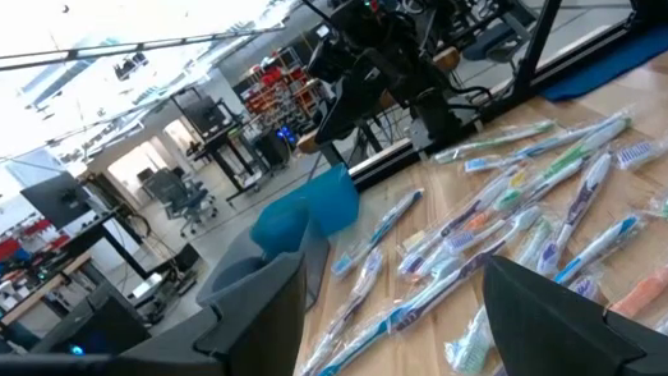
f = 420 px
The point at (409, 63) — depth in feet?
2.1 feet
Estimate, in the real 3D scene, the distance from the point at (12, 179) to the point at (626, 238). Use feet.
15.1 feet
Who is nearer to the camera, the point at (376, 348) or the point at (12, 179)?
The point at (376, 348)
How far is the point at (100, 169) from me, looking through this camera in feet?
14.2 feet
